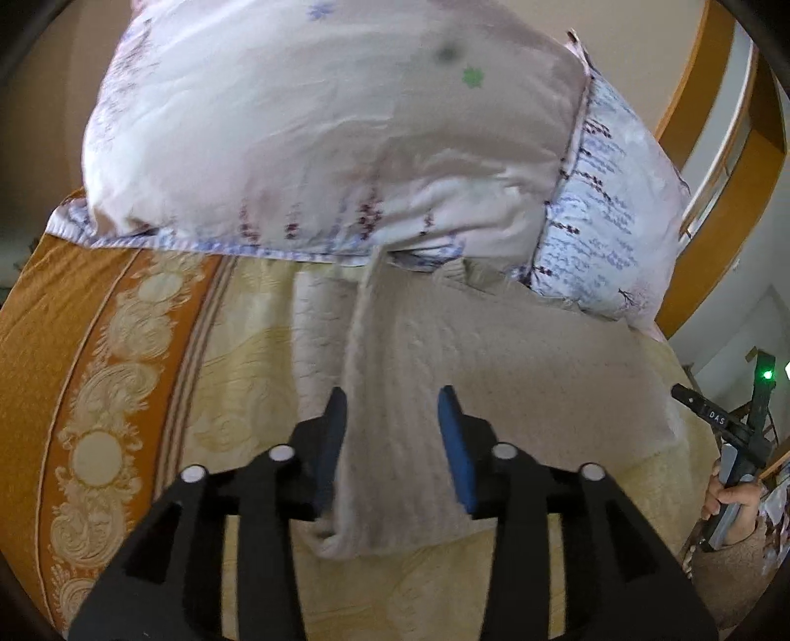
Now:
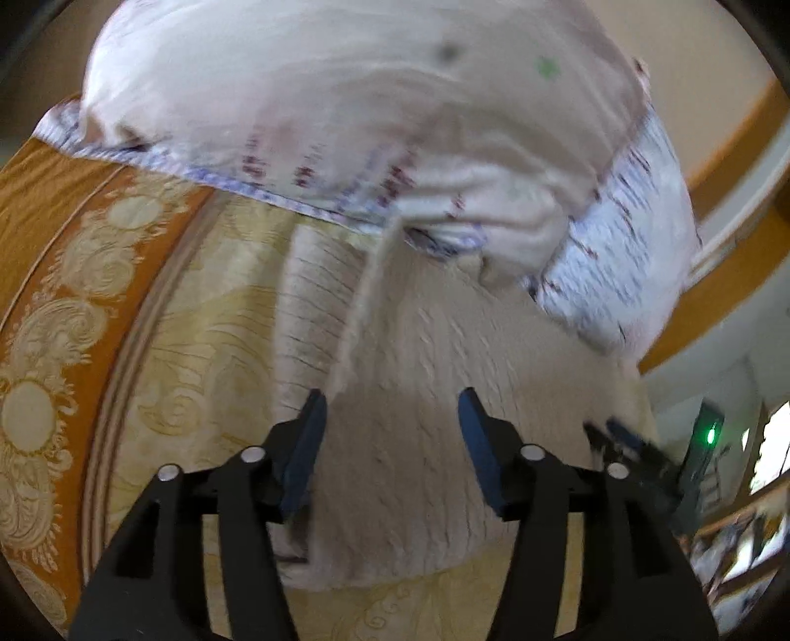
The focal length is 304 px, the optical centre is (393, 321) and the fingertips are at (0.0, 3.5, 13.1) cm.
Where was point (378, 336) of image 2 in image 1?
[376, 347]
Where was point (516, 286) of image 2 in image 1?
[506, 279]
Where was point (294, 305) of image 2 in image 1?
[304, 336]
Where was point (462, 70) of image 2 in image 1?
[395, 107]
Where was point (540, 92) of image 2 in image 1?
[473, 101]
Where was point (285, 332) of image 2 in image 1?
[300, 358]
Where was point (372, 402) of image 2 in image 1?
[378, 400]
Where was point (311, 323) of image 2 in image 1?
[320, 347]
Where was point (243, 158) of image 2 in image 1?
[239, 226]
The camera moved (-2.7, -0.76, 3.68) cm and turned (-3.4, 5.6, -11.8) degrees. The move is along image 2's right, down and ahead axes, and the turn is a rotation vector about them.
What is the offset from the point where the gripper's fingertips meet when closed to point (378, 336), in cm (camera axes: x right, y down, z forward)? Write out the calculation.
Match in image 1: (376, 347)
Lens distortion: small
Corrected for the turn = (376, 347) rotated by (3.4, -5.6, 11.8) degrees = (343, 322)
Parallax in x = 343 - 378 = -35 px
Pixels from centre = 343 - 393 = -50 px
Depth = (focal length · move right - pixels from centre · move ahead) / parallax = (304 · (-2.7) - (-50) · 3.68) / (-35) = (-820.8 - (-184)) / (-35) = -636.8 / (-35) = 18.2 cm
Right of the camera = (x - centre x) · depth / focal length = (378 - 393) · 18.2 / 304 = -0.9 cm
Down from the camera = (y - centre y) · depth / focal length = (336 - 321) · 18.2 / 304 = 0.9 cm
From the fingertips = (right, down, depth) - fingertips = (-0.9, 0.9, 18.2) - (0.0, 3.5, 13.1) = (-0.9, -2.6, 5.1) cm
Between the fingers? no
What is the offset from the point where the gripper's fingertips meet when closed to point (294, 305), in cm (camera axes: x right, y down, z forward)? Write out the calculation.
Match in image 1: (304, 336)
Lens distortion: small
Corrected for the turn = (304, 336) rotated by (3.4, -5.6, 11.8) degrees = (271, 296)
Parallax in x = 271 - 294 = -23 px
Pixels from centre = 271 - 393 = -122 px
Depth = (focal length · move right - pixels from centre · move ahead) / parallax = (304 · (-2.7) - (-122) · 3.68) / (-23) = (-820.8 - (-448.96)) / (-23) = -371.84 / (-23) = 16.2 cm
Right of the camera ≈ -5.5 cm
Down from the camera ≈ -0.9 cm
From the fingertips = (right, down, depth) - fingertips = (-5.5, -0.9, 16.2) - (0.0, 3.5, 13.1) = (-5.5, -4.4, 3.1) cm
Between the fingers? no
